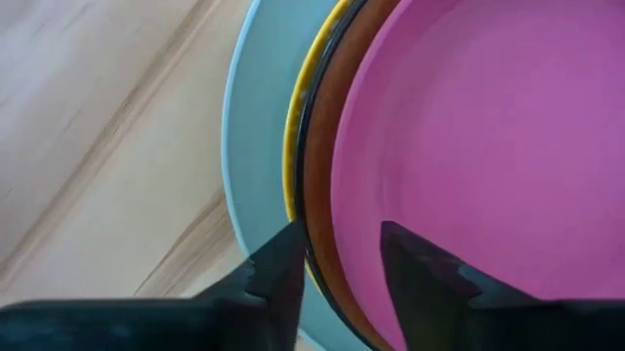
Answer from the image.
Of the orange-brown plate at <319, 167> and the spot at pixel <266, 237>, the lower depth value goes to the orange-brown plate at <319, 167>.
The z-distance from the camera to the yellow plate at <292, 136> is 4.6 in.
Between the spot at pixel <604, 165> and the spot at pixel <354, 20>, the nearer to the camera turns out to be the spot at pixel <354, 20>.
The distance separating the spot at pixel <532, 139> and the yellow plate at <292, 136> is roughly 4.2 in.
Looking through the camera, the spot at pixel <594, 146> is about 5.6 in away.
